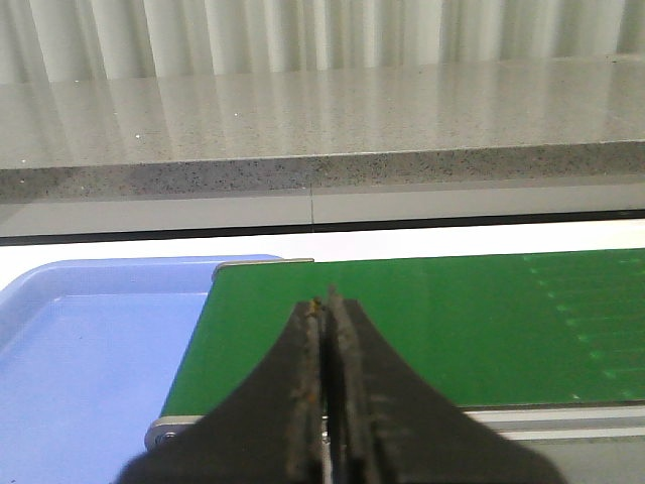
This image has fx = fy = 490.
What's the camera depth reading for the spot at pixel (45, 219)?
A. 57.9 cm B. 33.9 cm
A.
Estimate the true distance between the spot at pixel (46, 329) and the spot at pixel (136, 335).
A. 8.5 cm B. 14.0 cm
A.
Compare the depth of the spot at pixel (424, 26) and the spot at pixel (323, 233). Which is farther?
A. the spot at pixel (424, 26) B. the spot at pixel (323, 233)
A.
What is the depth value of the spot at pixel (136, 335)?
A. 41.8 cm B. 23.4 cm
A.
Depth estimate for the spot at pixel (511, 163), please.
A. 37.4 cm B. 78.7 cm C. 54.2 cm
C.
